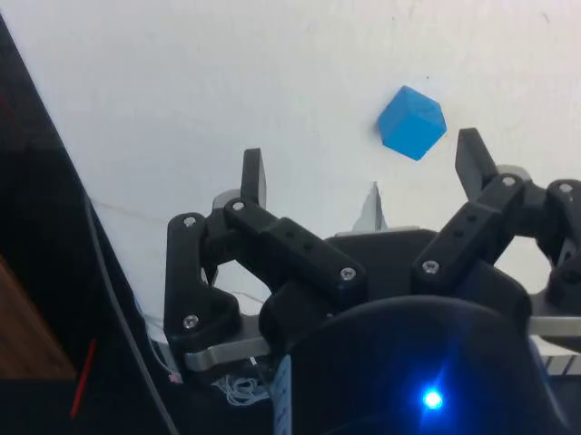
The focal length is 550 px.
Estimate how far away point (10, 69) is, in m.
1.43
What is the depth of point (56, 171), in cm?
156.8
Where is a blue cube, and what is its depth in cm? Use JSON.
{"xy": [413, 122], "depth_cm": 57.1}
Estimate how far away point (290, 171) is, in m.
0.69
